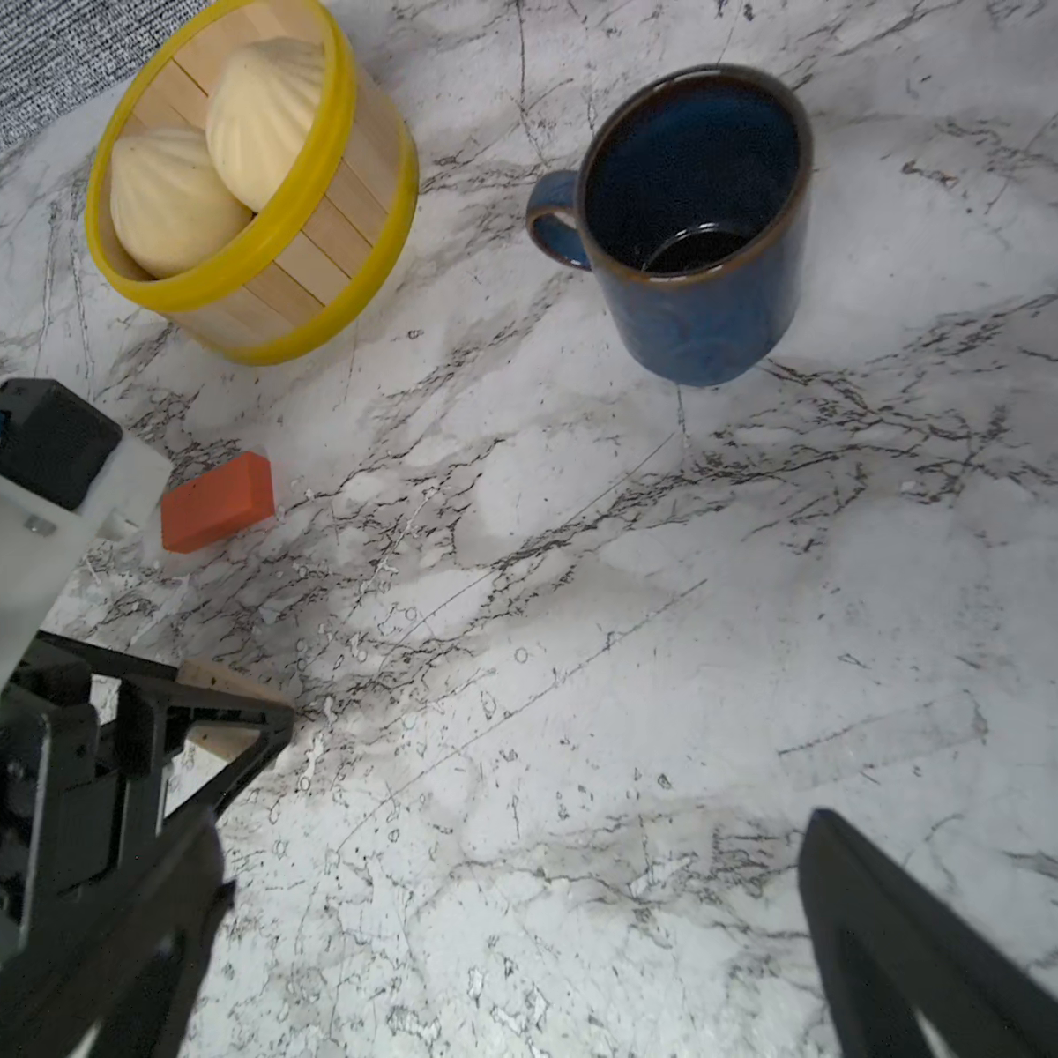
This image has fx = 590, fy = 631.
Operator: Does nudging the orange block at (222, 501) on its left side, as the camera sees it, move it closer or farther, relative to the mug?
Robot: closer
Operator: Could the gripper sweep through the whole right half of the photo and hit the orange block at (222, 501)?
Robot: no
Operator: Suppose the image is a map with north at the bottom. Is the mug north of the orange block at (222, 501)?
Robot: no
Operator: Which side of the image, right or left, is nearer to the basket at (299, 273)?
Robot: left
Operator: If you slide a card upward over the picture from the bottom, which of the orange block at (222, 501) or the mug disappears sooner?
Robot: the orange block
Operator: Pulling the basket at (299, 273) to centre it in the picture: is the trailing edge its left or right side?
Robot: left
